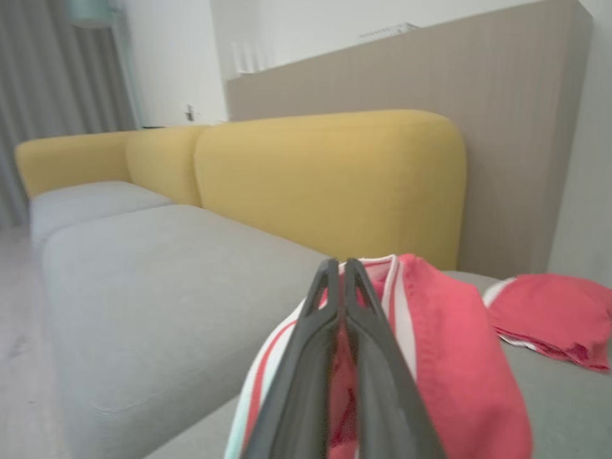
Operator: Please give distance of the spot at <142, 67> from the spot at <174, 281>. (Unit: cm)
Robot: 262.3 centimeters
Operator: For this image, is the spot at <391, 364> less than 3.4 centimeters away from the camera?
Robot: no
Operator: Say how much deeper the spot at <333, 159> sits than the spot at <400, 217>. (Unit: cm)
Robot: 10.3 centimeters
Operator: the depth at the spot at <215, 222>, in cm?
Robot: 109.4 centimeters
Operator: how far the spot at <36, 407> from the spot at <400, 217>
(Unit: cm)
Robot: 108.7 centimeters
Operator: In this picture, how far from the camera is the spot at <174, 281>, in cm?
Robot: 66.6 centimeters
